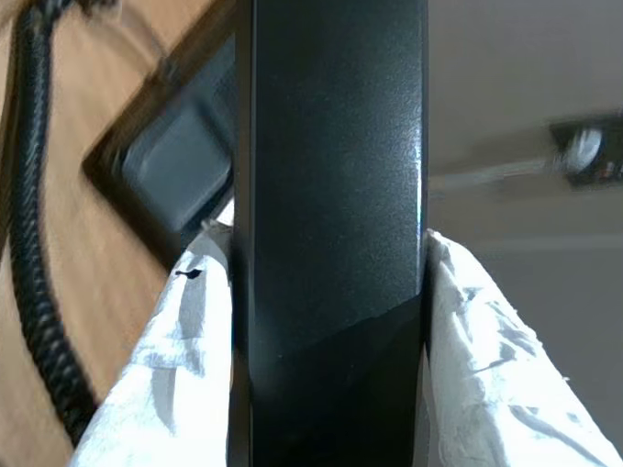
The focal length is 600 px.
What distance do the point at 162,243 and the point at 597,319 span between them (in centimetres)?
76.7

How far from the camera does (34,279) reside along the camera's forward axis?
25.6 cm

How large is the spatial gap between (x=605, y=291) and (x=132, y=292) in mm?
795

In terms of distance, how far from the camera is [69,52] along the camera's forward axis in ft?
0.971

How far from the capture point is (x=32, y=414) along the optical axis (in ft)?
0.896

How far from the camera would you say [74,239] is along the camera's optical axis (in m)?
0.299

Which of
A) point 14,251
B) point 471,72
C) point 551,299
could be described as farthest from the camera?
point 551,299

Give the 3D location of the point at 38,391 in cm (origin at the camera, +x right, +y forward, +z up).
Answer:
(-13.1, 27.8, -7.6)

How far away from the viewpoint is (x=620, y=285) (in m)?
0.908

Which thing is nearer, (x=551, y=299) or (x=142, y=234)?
(x=142, y=234)

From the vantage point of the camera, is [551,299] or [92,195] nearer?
[92,195]

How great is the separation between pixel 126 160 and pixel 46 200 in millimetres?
44

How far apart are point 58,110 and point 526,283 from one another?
0.839 m

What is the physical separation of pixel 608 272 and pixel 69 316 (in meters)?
0.847

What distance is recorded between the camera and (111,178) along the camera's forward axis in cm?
30.4

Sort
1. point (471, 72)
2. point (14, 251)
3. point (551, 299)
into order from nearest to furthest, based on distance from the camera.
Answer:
point (14, 251) < point (471, 72) < point (551, 299)

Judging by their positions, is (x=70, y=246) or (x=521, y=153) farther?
(x=521, y=153)

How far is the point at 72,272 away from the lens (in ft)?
0.979

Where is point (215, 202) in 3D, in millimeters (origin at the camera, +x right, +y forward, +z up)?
(-55, 344, 18)

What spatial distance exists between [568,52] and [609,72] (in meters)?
0.052

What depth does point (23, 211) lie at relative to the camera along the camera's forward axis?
0.842 feet

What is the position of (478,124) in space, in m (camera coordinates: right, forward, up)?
(0.194, 0.724, 0.126)

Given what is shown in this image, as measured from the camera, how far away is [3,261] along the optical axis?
26.1cm
